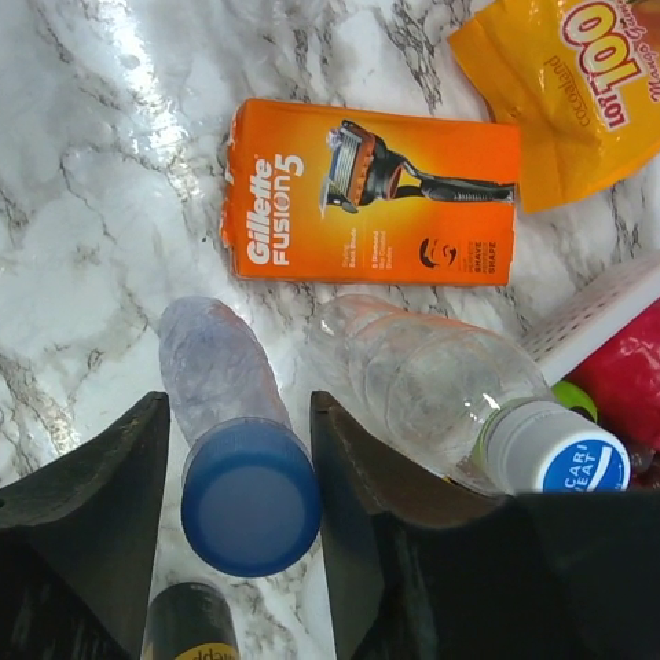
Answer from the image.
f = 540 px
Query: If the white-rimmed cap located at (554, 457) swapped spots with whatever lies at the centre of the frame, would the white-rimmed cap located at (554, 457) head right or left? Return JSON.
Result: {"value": "left"}
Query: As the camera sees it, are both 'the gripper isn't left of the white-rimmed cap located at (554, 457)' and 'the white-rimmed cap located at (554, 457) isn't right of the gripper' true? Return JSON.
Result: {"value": "no"}
